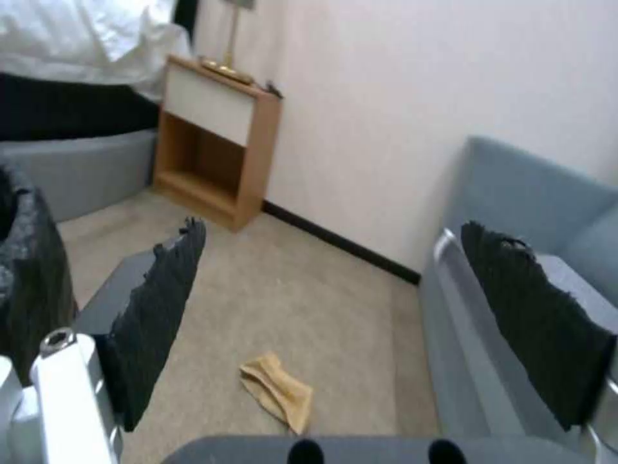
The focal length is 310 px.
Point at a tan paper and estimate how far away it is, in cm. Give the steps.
Position in the image: (282, 395)
Endpoints: (248, 361), (309, 417)
Apparent size = sqrt((309 - 248)^2 + (417 - 361)^2) = 83 px
Real size: about 17.1 cm
Depth = focal length * real size / apparent size = 310 * 17.1 / 83 = 63.9 cm
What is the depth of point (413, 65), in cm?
134.6
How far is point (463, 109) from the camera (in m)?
1.33
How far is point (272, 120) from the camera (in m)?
1.41
